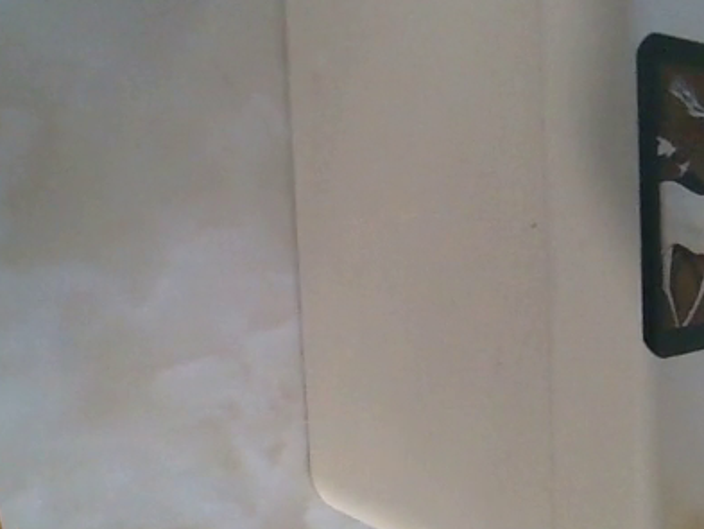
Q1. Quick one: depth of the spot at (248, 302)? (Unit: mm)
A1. 145 millimeters

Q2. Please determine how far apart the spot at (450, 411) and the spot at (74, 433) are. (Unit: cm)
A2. 6.7 centimeters

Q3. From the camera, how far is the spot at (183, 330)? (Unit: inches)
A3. 5.4 inches

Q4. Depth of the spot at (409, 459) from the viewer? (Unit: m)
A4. 0.119 meters

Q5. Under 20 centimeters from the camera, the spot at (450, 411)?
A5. Yes

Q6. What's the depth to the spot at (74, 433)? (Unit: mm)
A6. 125 millimeters

